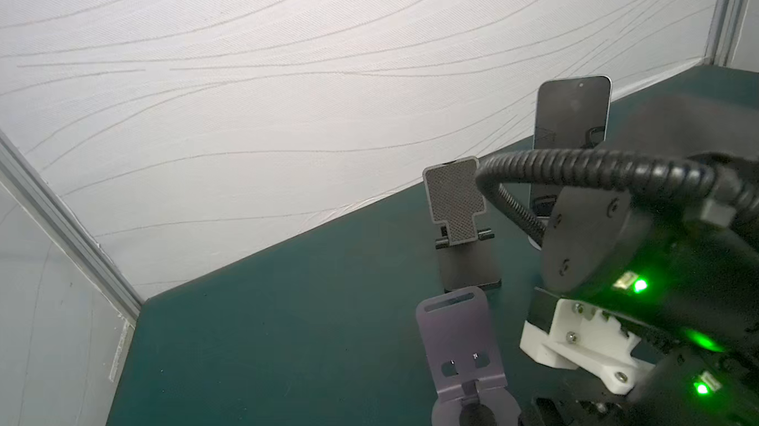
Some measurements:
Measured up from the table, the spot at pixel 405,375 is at 0 centimetres.
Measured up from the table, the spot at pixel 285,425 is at 0 centimetres.
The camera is 35 centimetres above the table.
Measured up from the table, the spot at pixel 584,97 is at 16 centimetres.
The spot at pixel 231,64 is 28 centimetres above the table.
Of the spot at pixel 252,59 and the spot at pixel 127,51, the spot at pixel 252,59 is lower.
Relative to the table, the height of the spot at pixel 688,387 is 18 centimetres.
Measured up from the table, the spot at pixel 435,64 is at 17 centimetres.
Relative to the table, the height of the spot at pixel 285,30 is 29 centimetres.
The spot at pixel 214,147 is 19 centimetres above the table.
